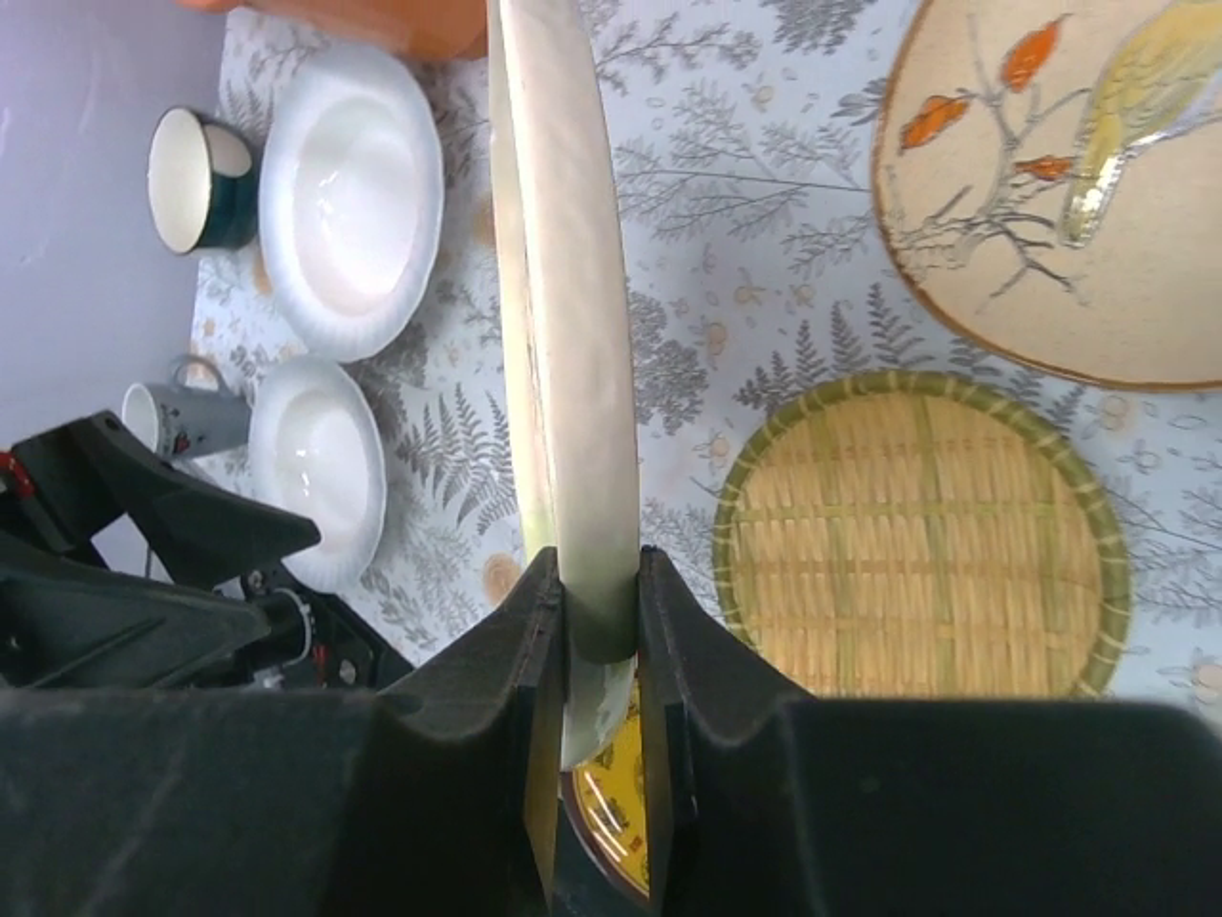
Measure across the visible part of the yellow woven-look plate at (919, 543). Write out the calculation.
True size ≈ 17.3 cm
Edge pixels: (715, 533), (1119, 533)
Size in pixels = 1119 − 715 = 404 px
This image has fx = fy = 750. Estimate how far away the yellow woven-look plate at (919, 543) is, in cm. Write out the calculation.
Depth = focal length × true size / size in pixels = 750 × 17.3 / 404 = 32.1 cm
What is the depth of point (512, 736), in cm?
6.4
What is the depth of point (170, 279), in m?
0.73
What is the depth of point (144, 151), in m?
0.67
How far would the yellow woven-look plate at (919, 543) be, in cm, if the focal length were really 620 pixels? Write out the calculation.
Depth = focal length × true size / size in pixels = 620 × 17.3 / 404 = 26.5 cm
